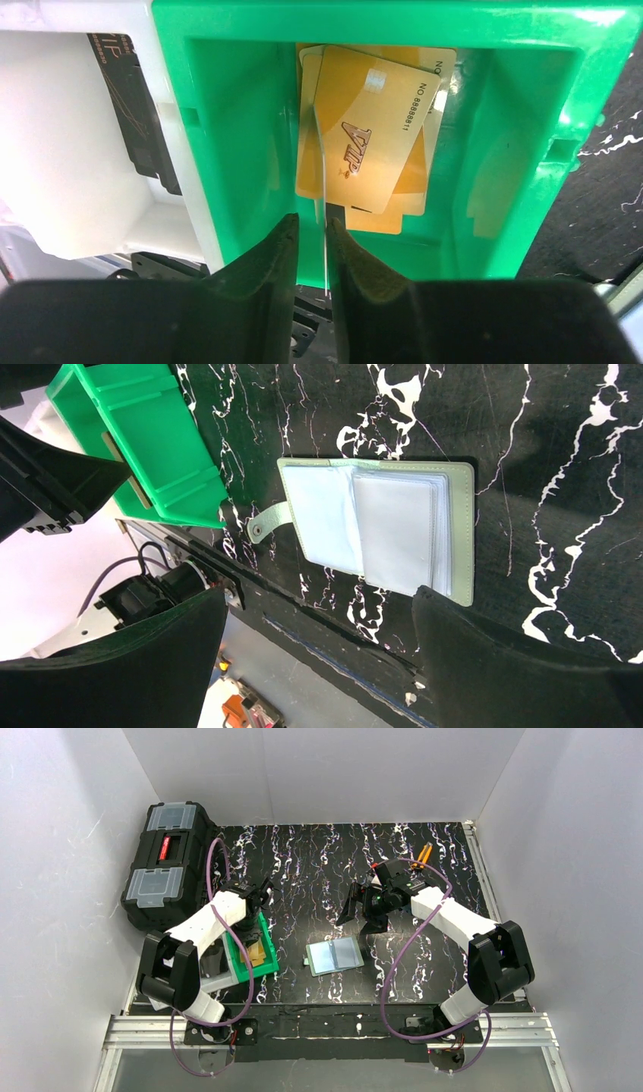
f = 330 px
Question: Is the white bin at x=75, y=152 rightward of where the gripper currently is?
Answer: no

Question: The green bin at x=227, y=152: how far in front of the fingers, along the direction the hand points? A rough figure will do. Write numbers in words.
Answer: nine millimetres

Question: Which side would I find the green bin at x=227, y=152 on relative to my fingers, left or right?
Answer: left

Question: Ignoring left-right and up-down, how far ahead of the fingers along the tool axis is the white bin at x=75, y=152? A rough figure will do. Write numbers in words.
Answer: fifty-six millimetres

